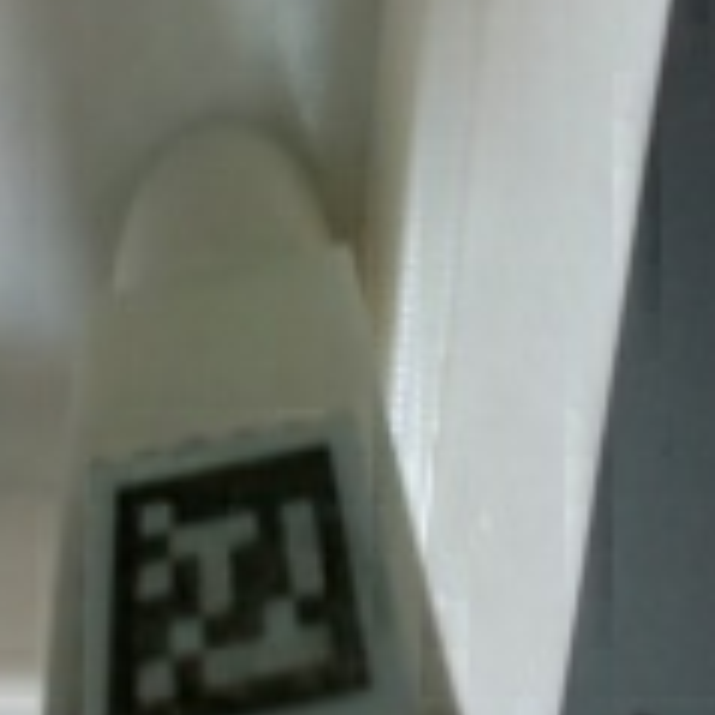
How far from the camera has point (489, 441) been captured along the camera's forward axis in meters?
0.11

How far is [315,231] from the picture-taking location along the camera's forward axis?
0.12 metres

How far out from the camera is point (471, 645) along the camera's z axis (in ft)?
0.40

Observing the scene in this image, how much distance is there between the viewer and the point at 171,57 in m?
0.12

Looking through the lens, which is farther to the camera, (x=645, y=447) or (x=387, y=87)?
(x=645, y=447)

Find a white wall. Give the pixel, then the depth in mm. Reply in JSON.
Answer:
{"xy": [537, 183], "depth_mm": 107}

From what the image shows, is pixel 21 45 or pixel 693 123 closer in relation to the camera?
pixel 21 45

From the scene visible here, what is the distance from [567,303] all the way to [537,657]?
28 millimetres

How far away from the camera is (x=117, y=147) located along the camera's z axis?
0.12 m

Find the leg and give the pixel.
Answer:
[237,543]

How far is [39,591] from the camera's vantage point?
130 mm

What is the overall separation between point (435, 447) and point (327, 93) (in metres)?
0.03

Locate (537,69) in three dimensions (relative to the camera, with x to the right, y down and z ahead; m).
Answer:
(0.019, -0.018, 0.103)

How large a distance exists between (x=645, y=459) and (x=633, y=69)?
6.0 cm

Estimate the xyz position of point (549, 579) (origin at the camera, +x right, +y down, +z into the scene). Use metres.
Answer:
(0.024, 0.015, 0.120)

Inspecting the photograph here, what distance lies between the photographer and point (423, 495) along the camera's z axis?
11.5 cm

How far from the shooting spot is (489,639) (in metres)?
0.12

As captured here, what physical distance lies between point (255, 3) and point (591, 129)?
4.2 cm
